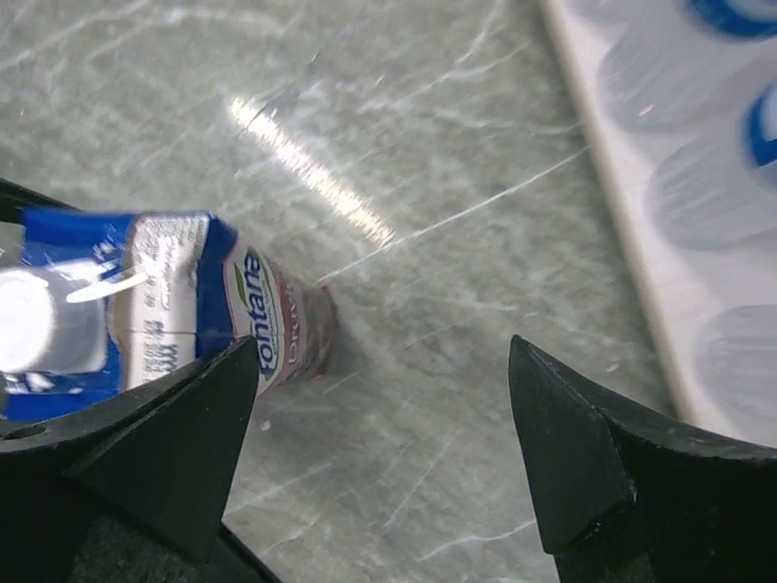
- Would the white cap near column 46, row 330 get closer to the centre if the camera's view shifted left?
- yes
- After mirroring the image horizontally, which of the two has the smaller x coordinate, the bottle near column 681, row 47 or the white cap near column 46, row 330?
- the bottle
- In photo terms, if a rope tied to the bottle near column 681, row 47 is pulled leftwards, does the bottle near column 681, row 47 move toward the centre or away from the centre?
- toward the centre
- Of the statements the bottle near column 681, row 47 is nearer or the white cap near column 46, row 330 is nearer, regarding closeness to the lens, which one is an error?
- the bottle is nearer
